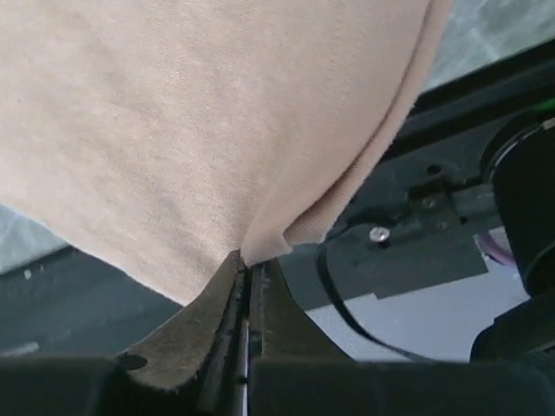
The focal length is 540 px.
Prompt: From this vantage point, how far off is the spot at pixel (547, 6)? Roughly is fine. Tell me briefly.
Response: About 19 cm.

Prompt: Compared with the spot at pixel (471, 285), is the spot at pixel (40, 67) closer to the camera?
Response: yes

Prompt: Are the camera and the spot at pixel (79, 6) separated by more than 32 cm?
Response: no

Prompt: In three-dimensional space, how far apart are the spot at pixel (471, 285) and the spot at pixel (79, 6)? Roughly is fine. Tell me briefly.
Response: Around 25 cm, point to point.

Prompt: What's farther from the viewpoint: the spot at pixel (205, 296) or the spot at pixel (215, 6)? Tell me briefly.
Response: The spot at pixel (215, 6) is farther.

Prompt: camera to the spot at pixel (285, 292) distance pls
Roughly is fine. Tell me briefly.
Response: Depth: 11 cm.

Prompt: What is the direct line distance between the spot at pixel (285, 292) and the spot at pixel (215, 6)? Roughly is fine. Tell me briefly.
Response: approx 10 cm

